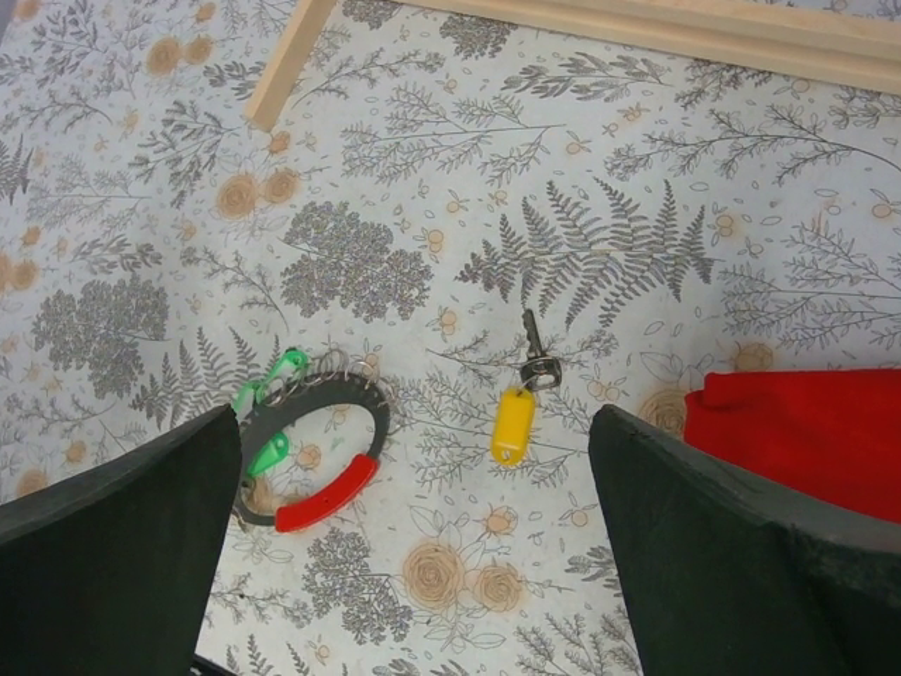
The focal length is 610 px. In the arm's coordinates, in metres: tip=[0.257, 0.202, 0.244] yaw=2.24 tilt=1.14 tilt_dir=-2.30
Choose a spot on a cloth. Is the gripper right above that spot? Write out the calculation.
Cloth: at (881, 440)
Spot straight below the gripper: (560, 459)
Error right in the picture: about 0.153 m
Error up in the picture: about 0.003 m
Picture right, in the arm's axes = (cos(yaw), sin(yaw)) = (cos(2.24), sin(2.24)) = (-0.620, 0.784)
Picture up, in the arm's axes = (-sin(yaw), cos(yaw)) = (-0.784, -0.620)
Move = error right * picture right + error up * picture up = 0.153 * (-0.620, 0.784) + 0.003 * (-0.784, -0.620) = (-0.097, 0.118) m
Target = tip + move = (0.257, 0.202) + (-0.097, 0.118) = (0.160, 0.320) m
Distance to move = sqrt((-0.097)^2 + 0.118^2) = 0.153 m
Lined up (within 0.02 m)? 0.153 >= 0.02, so no
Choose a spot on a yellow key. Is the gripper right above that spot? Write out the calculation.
Yellow key: at (517, 407)
Spot straight below the gripper: (560, 459)
Error right in the picture: about -0.024 m
Error up in the picture: about 0.033 m
Picture right, in the arm's axes = (cos(yaw), sin(yaw)) = (cos(2.24), sin(2.24)) = (-0.620, 0.784)
Picture up, in the arm's axes = (-sin(yaw), cos(yaw)) = (-0.784, -0.620)
Move = error right * picture right + error up * picture up = -0.024 * (-0.620, 0.784) + 0.033 * (-0.784, -0.620) = (-0.011, -0.039) m
Target = tip + move = (0.257, 0.202) + (-0.011, -0.039) = (0.246, 0.163) m
Distance to move = sqrt((-0.011)^2 + (-0.039)^2) = 0.041 m
Lined up (within 0.02 m)? 0.041 >= 0.02, so no
